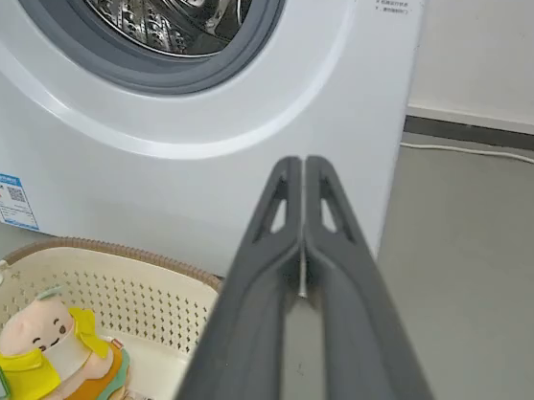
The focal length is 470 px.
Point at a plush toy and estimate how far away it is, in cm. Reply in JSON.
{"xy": [61, 366], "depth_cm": 47.6}
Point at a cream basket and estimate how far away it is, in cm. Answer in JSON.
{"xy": [151, 297], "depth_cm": 58.0}
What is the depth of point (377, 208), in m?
0.54
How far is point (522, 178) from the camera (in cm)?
95.8
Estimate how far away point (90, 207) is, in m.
0.67
